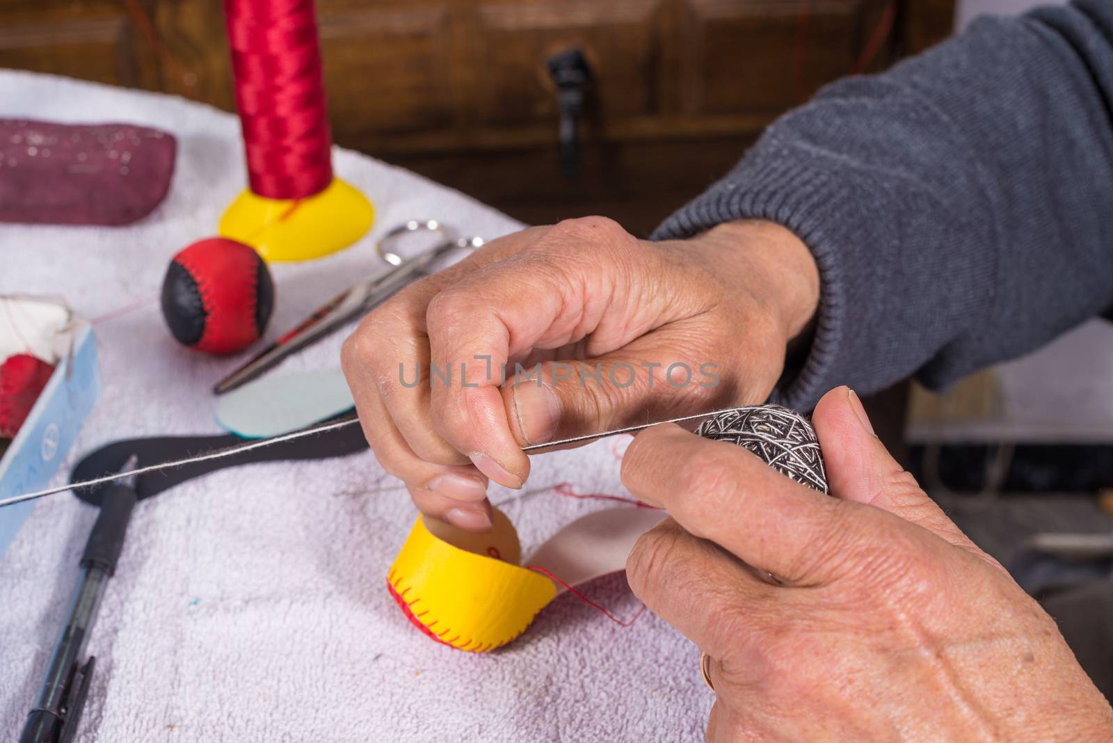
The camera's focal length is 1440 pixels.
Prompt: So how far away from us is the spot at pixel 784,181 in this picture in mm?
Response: 526 millimeters.

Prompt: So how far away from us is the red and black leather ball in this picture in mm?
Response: 527 millimeters.

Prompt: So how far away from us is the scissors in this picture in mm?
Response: 574 millimeters.

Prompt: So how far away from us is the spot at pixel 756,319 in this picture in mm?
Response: 477 millimeters.

